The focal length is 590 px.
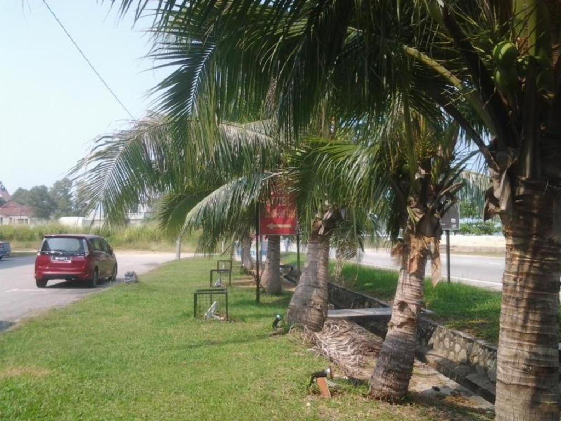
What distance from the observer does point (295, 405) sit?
564 cm

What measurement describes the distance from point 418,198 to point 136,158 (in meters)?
3.30

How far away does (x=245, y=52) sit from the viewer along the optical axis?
374 centimetres

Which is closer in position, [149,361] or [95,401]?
[95,401]

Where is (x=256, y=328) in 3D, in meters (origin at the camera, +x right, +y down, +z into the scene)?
(-0.43, 2.06, 10.28)

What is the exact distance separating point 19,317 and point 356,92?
33.6ft

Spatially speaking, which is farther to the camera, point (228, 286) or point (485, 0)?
point (228, 286)

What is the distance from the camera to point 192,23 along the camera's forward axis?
3.63 m

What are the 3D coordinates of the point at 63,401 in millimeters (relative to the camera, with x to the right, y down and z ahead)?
(-2056, 1812, 5566)

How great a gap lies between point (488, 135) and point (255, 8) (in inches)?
108

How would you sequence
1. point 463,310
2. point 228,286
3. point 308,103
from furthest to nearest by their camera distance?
1. point 228,286
2. point 463,310
3. point 308,103

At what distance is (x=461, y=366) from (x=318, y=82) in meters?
6.62

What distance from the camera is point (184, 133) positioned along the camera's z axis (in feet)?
14.3

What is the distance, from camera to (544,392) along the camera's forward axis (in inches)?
127

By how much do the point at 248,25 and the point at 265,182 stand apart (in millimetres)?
7151

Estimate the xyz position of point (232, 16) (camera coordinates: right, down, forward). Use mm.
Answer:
(-264, -1069, 3229)

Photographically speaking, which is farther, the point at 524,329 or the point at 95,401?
the point at 95,401

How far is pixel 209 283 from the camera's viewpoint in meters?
19.8

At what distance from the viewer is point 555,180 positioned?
3.28 metres

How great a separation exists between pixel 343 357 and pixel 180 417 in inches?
107

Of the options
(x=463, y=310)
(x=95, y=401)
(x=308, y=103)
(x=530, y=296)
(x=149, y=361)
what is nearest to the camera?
(x=530, y=296)

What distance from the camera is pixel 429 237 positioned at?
5.68 meters

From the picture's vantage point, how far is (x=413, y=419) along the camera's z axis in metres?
5.41
